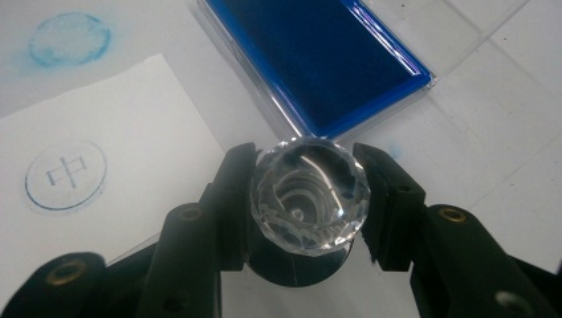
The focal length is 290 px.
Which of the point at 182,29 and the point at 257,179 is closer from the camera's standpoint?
the point at 257,179

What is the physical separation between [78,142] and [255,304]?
0.416ft

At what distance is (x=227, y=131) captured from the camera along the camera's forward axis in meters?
0.163

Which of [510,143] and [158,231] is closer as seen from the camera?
[158,231]

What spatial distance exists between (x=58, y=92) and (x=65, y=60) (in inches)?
0.92

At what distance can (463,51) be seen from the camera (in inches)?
7.62

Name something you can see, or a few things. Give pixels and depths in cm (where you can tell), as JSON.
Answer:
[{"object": "stamp", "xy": [312, 195]}, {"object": "paper", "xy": [119, 172], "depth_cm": 15.1}]

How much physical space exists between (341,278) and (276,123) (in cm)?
8.8

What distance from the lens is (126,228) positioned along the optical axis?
14.1 cm

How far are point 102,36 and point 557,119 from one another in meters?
0.291

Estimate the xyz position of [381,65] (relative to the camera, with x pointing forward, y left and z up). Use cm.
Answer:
(16.7, -5.9, 5.4)

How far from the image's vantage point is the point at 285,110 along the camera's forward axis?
0.155 metres

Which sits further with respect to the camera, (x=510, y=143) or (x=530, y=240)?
(x=510, y=143)

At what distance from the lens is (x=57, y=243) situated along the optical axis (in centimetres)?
13.7

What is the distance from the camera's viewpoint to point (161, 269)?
0.177 feet

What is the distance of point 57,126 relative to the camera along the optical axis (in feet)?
0.523

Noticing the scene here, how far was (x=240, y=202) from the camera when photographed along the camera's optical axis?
0.250 ft

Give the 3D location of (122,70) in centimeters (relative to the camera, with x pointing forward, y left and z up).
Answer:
(17.5, 9.6, 5.4)
